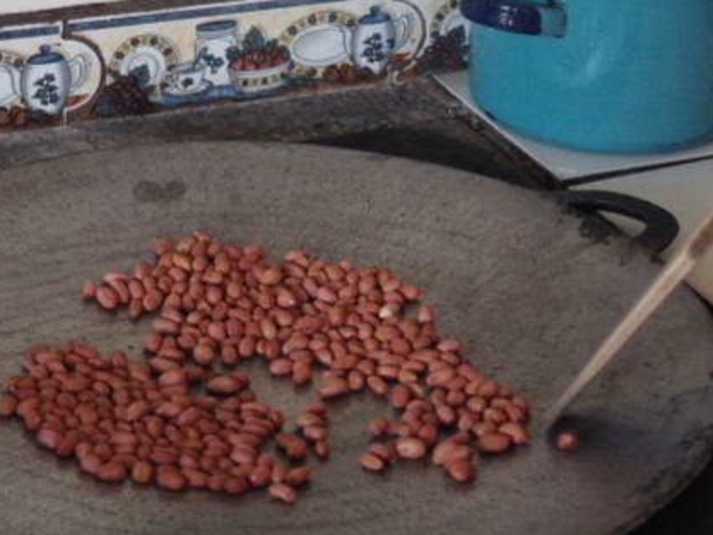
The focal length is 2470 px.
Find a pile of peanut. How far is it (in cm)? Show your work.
Pixel: (269, 329)
Opposite edges: (12, 380), (525, 405)
Size in the image = √((525 − 12)² + (405 − 380)²) = 514 px
Physical size ≈ 28.7 cm
Depth = focal length × physical size ÷ size in the image = 2470 × 28.7 ÷ 514 = 137.9 cm
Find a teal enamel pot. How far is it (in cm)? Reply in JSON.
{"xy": [614, 12], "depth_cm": 158.0}
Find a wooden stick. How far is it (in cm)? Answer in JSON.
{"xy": [701, 243], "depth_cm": 123.1}
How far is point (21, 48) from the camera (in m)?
1.645
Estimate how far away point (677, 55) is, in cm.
159.8
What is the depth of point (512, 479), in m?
1.301
